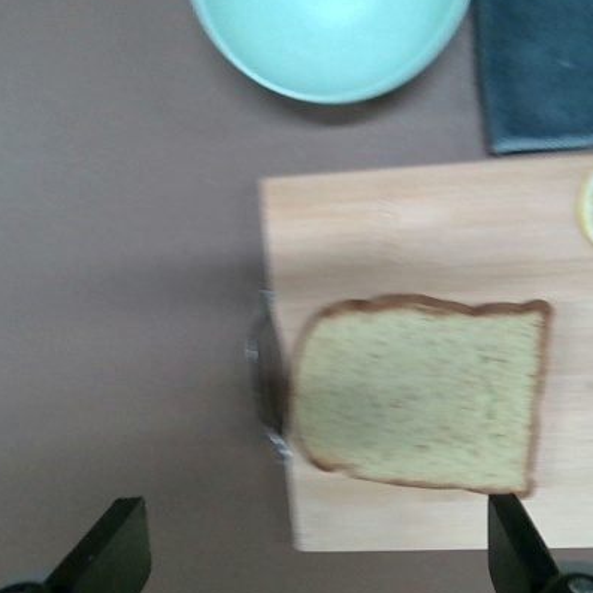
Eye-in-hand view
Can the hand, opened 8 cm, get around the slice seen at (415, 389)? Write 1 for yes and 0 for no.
0
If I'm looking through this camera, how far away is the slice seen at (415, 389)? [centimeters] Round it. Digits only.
33
